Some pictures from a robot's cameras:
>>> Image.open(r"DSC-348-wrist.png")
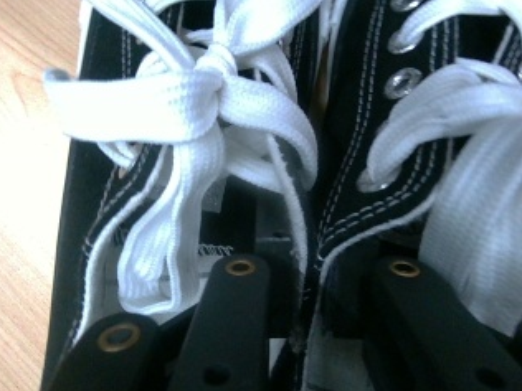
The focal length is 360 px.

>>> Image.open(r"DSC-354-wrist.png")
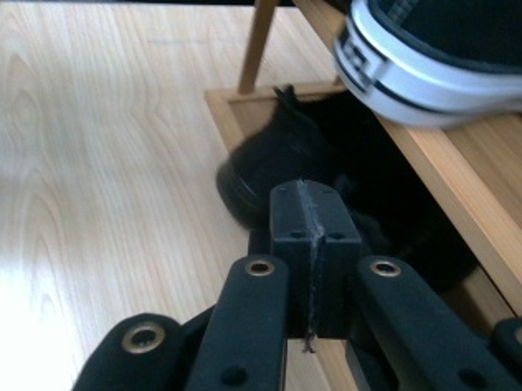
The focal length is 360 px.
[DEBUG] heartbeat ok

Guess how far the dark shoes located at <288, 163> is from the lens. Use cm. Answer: about 26.8 cm
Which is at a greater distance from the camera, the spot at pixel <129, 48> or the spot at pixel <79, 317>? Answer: the spot at pixel <129, 48>
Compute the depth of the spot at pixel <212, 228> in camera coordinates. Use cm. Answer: about 32.3 cm
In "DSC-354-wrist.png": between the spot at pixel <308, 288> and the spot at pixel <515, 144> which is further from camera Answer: the spot at pixel <515, 144>
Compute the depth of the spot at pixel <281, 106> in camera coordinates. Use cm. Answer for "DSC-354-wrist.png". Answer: about 24.7 cm
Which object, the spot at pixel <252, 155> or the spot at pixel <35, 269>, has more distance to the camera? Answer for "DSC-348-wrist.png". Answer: the spot at pixel <35, 269>
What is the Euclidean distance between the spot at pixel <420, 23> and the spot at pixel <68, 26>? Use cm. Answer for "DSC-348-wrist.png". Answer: about 14.8 cm
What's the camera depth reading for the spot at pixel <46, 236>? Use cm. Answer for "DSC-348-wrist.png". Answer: about 15.2 cm
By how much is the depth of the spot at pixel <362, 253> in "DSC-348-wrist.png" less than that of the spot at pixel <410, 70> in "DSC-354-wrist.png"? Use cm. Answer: 6.0 cm
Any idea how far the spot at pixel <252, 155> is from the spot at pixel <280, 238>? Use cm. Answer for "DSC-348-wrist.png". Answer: about 2.2 cm
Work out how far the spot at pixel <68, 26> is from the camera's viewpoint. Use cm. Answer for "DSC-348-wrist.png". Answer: about 16.3 cm
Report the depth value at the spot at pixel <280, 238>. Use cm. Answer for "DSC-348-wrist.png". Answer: about 8.4 cm
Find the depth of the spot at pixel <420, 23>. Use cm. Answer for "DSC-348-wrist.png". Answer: about 11.1 cm
